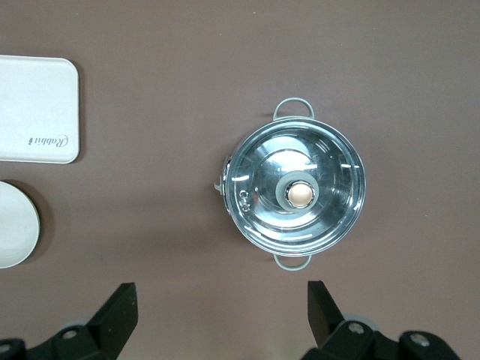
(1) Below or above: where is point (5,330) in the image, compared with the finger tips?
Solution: below
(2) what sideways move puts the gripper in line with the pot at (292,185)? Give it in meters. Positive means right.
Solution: +0.093
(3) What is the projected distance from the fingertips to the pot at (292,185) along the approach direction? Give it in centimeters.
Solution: 29.3
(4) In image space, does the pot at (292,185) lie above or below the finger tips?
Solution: above
